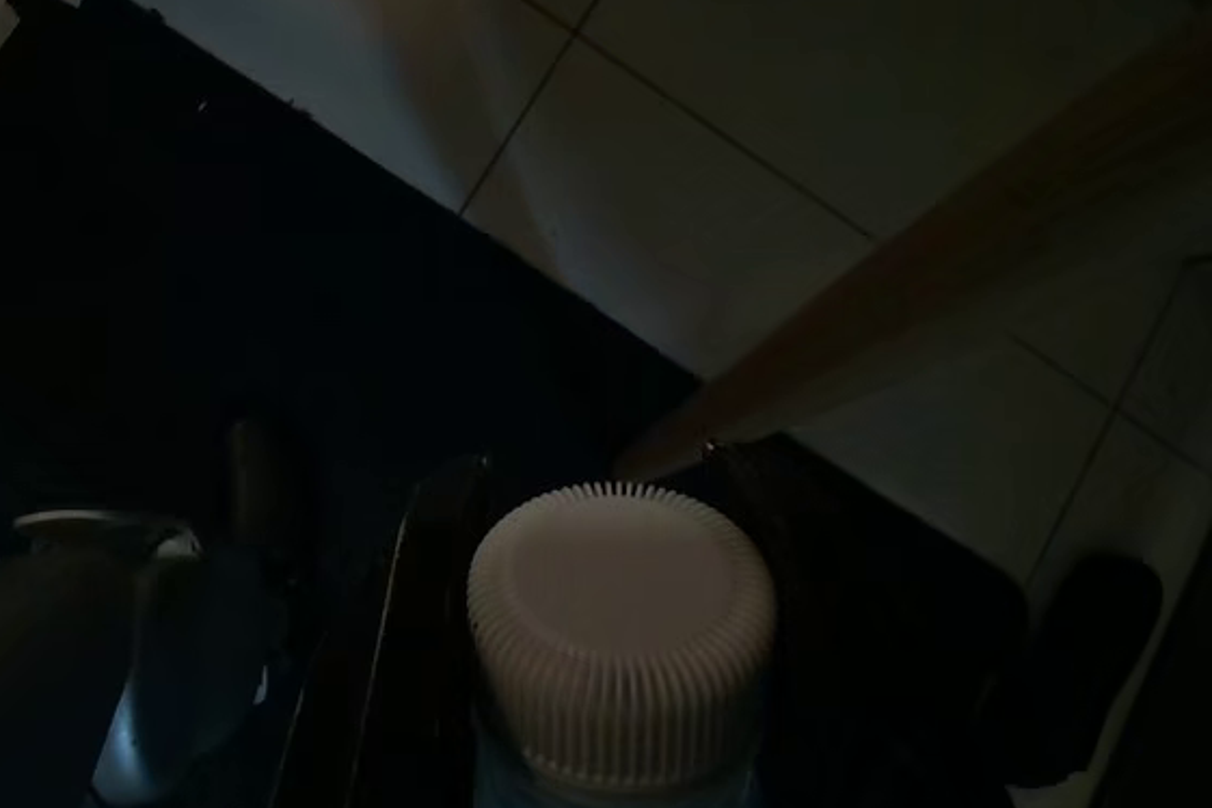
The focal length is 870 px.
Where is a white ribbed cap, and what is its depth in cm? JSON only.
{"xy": [618, 597], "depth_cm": 7.1}
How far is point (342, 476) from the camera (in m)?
0.63
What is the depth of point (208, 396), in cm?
61.9
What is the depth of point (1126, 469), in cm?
71.4
